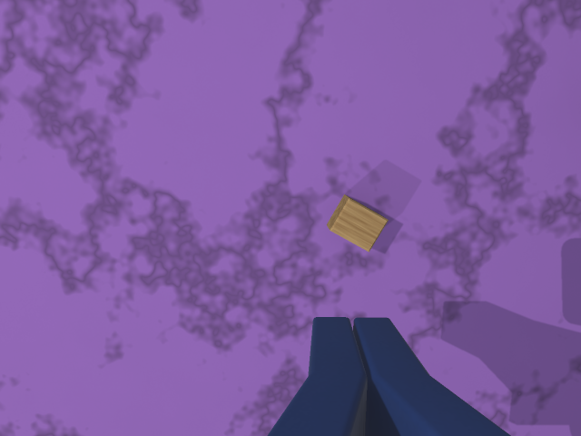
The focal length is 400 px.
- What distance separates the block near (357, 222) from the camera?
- 17 centimetres.
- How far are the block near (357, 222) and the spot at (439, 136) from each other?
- 6 centimetres.
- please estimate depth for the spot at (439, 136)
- 18 centimetres.
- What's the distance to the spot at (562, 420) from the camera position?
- 21 centimetres.
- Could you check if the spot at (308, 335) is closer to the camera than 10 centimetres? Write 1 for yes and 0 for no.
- 0
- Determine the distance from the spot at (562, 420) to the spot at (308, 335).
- 14 centimetres.
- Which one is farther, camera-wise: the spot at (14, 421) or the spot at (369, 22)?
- The spot at (14, 421).
